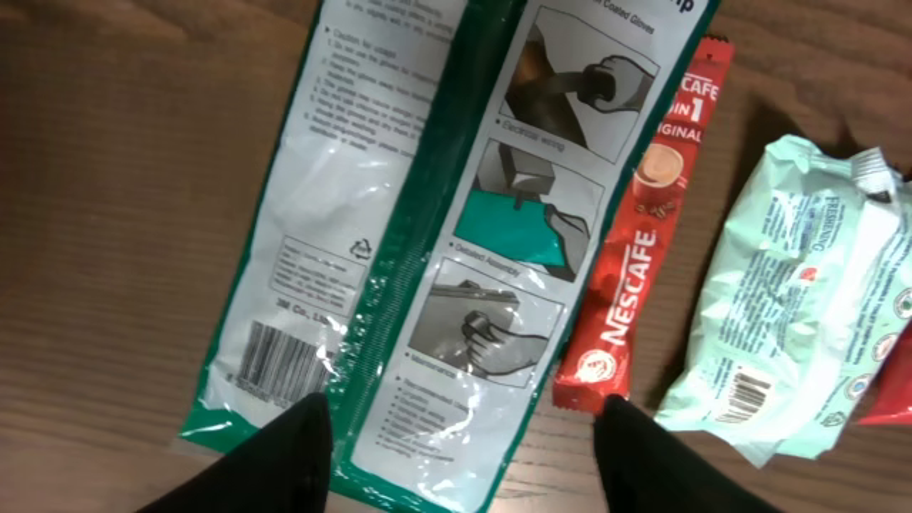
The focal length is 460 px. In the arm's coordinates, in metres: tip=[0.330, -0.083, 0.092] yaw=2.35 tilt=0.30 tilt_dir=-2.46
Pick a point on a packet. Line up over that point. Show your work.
Packet: at (593, 372)
Where the gripper would land: (454, 307)
Gap right in the picture: about 0.057 m
Gap up in the picture: about -0.029 m
Picture right, in the arm's axes = (cos(yaw), sin(yaw)) = (cos(2.35), sin(2.35)) = (-0.703, 0.711)
Picture up, in the arm's axes = (-sin(yaw), cos(yaw)) = (-0.711, -0.703)
Move = gap right * picture right + gap up * picture up = 0.057 * (-0.703, 0.711) + (-0.029) * (-0.711, -0.703) = (-0.019, 0.061) m
New position = tip + move = (0.330, -0.083) + (-0.019, 0.061) = (0.311, -0.022) m
Distance to move = sqrt((-0.019)^2 + 0.061^2) = 0.064 m
Lined up to begin with (within 0.02 m)? 0.064 >= 0.02, so no
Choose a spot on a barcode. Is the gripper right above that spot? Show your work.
Barcode: at (282, 372)
Where the gripper would land: (454, 307)
Gap right in the picture: about -0.070 m
Gap up in the picture: about -0.029 m
Picture right, in the arm's axes = (cos(yaw), sin(yaw)) = (cos(2.35), sin(2.35)) = (-0.703, 0.711)
Picture up, in the arm's axes = (-sin(yaw), cos(yaw)) = (-0.711, -0.703)
Move = gap right * picture right + gap up * picture up = -0.070 * (-0.703, 0.711) + (-0.029) * (-0.711, -0.703) = (0.070, -0.029) m
New position = tip + move = (0.330, -0.083) + (0.070, -0.029) = (0.400, -0.112) m
Distance to move = sqrt(0.070^2 + (-0.029)^2) = 0.076 m
Lined up (within 0.02 m)? 0.076 >= 0.02, so no
